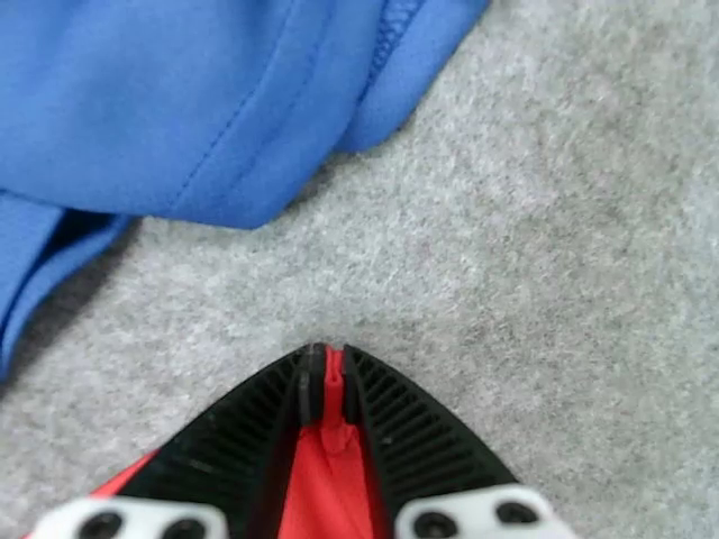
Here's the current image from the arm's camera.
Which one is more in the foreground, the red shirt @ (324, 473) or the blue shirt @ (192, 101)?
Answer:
The blue shirt
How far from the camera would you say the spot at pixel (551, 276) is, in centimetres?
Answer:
12.7 cm
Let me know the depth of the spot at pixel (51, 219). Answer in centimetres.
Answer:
9.5 cm
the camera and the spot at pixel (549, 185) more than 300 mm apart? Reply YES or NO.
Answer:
NO
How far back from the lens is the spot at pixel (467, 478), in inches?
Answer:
3.3 in
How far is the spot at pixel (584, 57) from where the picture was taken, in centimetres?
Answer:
11.5 cm
